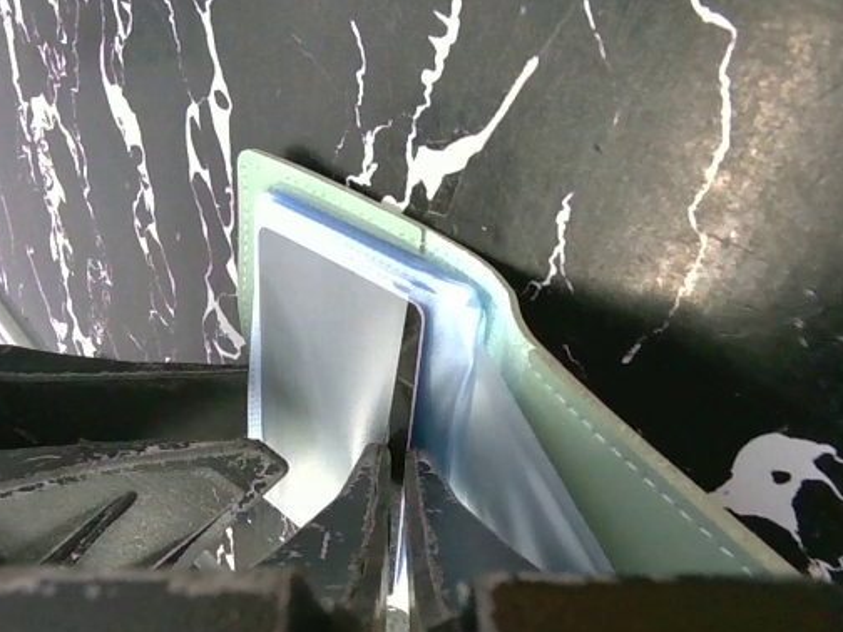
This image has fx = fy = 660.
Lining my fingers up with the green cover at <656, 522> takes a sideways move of 4.4 cm right.
